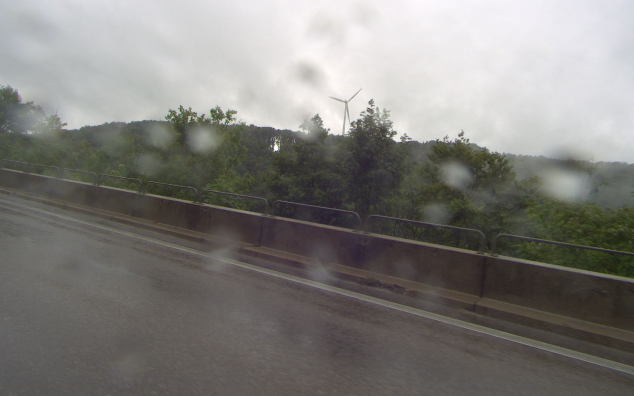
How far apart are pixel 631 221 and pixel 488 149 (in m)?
6.29

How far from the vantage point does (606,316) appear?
5711mm

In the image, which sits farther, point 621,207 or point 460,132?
point 460,132

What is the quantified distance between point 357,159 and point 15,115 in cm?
2800

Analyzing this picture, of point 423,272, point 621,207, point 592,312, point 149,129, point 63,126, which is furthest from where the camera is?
point 63,126

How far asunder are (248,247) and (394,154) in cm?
671

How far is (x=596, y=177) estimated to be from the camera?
18.0 m

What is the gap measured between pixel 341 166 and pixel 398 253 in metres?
8.73

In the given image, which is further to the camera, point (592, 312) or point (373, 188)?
point (373, 188)

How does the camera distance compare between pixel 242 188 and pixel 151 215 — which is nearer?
pixel 151 215

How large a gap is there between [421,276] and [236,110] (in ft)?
83.1

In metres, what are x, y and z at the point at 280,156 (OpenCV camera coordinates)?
(-1.49, -1.66, 15.97)

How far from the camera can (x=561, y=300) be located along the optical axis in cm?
604

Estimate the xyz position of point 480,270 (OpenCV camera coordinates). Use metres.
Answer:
(2.86, 1.21, 6.70)

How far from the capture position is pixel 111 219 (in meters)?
11.2

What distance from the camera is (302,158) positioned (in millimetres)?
16679

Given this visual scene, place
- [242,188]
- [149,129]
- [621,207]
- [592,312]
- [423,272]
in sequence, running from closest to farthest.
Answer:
[592,312]
[423,272]
[621,207]
[242,188]
[149,129]

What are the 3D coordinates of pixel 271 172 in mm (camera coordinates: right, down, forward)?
(-2246, -1212, 18967)

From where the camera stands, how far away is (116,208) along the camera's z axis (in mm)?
12276

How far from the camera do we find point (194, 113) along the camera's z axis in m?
20.2

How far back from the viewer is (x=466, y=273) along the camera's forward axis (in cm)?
679

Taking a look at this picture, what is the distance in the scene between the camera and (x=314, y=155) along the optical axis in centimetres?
1647

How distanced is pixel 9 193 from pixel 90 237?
941cm
